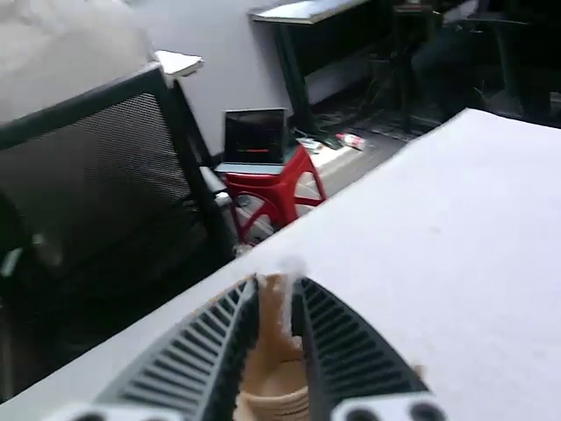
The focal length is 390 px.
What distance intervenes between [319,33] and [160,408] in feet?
7.651

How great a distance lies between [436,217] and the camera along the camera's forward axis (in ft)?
1.641

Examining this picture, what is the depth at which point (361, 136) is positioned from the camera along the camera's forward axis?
7.215 ft

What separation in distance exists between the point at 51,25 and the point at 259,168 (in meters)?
0.788

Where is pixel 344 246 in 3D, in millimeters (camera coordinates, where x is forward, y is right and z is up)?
(500, 80, -45)

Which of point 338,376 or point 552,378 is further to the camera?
point 552,378

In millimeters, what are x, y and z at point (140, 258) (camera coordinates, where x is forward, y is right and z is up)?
(776, -275, -92)

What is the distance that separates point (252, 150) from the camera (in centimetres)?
137.2

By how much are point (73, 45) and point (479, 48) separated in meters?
1.488

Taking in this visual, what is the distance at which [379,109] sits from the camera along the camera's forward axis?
2.408 m

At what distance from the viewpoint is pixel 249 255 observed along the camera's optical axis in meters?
0.530

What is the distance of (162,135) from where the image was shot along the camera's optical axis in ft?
2.216

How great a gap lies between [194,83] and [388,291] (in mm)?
1895

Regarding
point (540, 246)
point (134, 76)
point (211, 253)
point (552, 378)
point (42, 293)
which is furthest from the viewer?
point (211, 253)

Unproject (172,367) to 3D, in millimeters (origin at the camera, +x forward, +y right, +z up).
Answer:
(89, -24, -35)

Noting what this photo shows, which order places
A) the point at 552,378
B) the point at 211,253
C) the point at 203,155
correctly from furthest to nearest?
1. the point at 203,155
2. the point at 211,253
3. the point at 552,378

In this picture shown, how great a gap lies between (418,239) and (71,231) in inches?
21.78

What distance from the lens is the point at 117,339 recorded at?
0.464 m

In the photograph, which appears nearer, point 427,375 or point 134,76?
point 427,375

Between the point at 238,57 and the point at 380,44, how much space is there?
2.839 feet

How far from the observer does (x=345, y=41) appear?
2267 millimetres

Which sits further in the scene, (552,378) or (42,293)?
(42,293)

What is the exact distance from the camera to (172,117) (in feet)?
2.190
